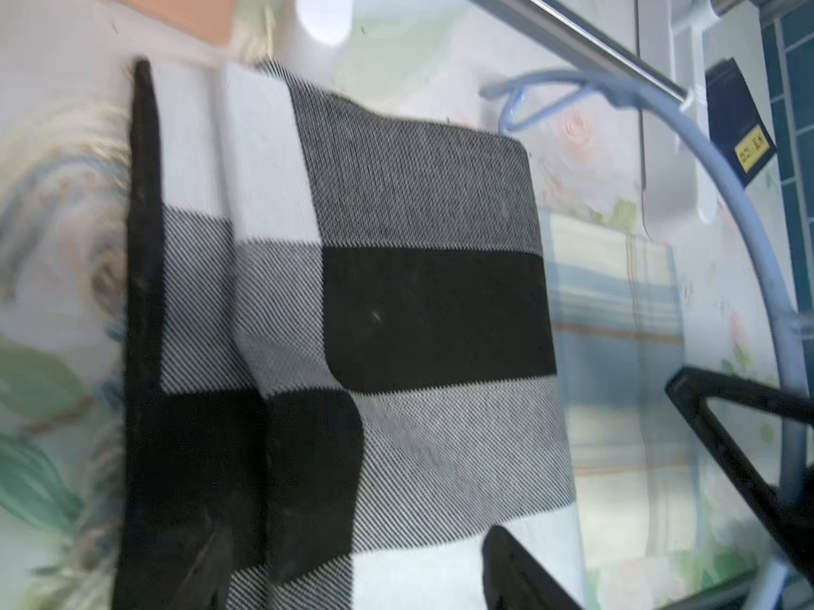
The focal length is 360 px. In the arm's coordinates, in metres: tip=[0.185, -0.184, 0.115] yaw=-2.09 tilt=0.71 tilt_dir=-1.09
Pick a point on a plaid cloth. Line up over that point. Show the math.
Plaid cloth: pixel (347, 425)
Going straight down, the gripper lands at: (291, 472)
Error right in the picture ≈ 0.026 m
Error up in the picture ≈ 0.016 m
Picture right, in the arm's axes = (cos(yaw), sin(yaw)) = (cos(-2.09), sin(-2.09)) = (-0.496, -0.868)
Picture up, in the arm's axes = (-sin(yaw), cos(yaw)) = (0.868, -0.496)
Move = error right * picture right + error up * picture up = 0.026 * (-0.496, -0.868) + 0.016 * (0.868, -0.496) = (0.001, -0.031) m
Target = tip + move = (0.185, -0.184) + (0.001, -0.031) = (0.186, -0.215) m
Distance to move = sqrt(0.001^2 + (-0.031)^2) = 0.031 m
Lined up to begin with (within 0.02 m)? 0.031 >= 0.02, so no
